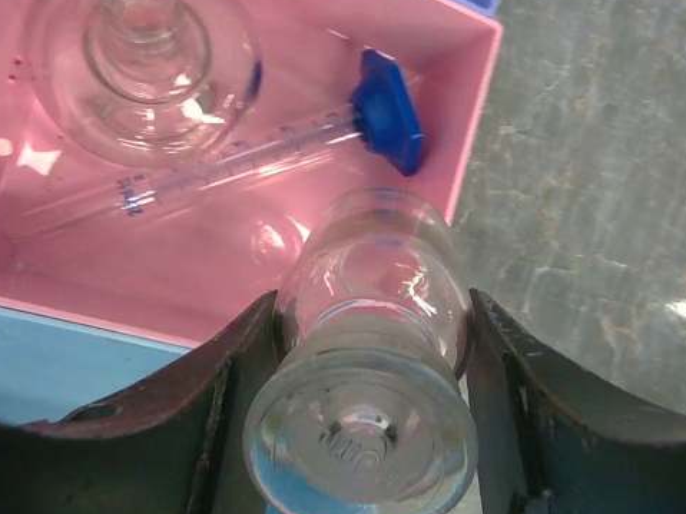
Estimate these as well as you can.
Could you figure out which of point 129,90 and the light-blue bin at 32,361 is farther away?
The light-blue bin at 32,361.
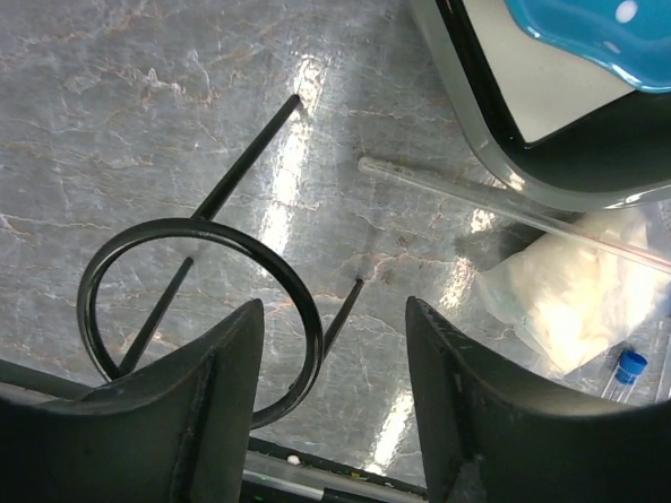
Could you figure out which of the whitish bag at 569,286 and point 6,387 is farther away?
Point 6,387.
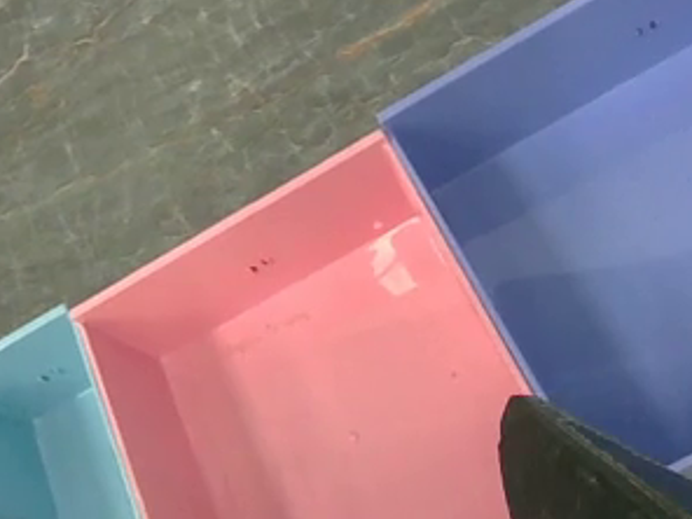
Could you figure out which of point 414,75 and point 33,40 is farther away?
Point 33,40.
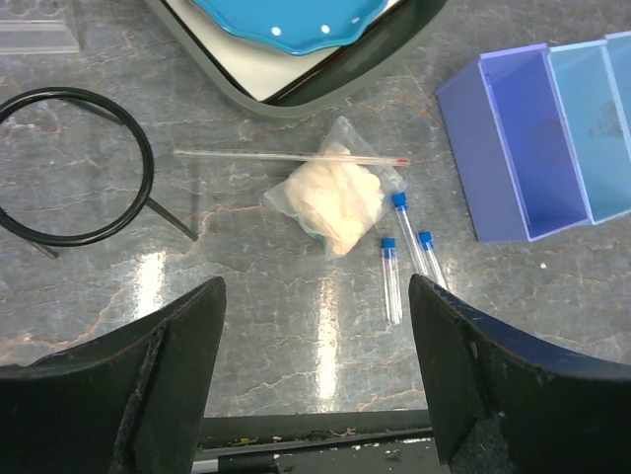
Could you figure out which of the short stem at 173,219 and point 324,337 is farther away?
Point 324,337.
